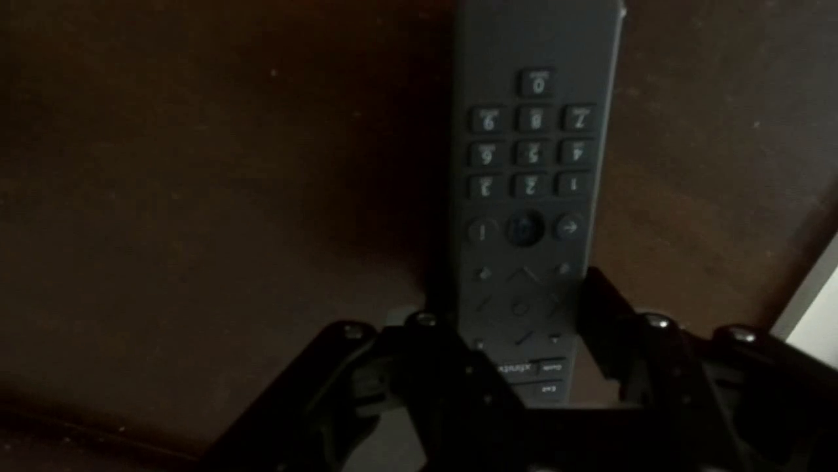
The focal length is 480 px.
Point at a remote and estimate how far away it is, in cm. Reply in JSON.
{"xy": [530, 203], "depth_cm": 14.2}
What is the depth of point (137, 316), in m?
0.17
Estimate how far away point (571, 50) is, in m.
0.13
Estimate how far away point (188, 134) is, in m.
0.15
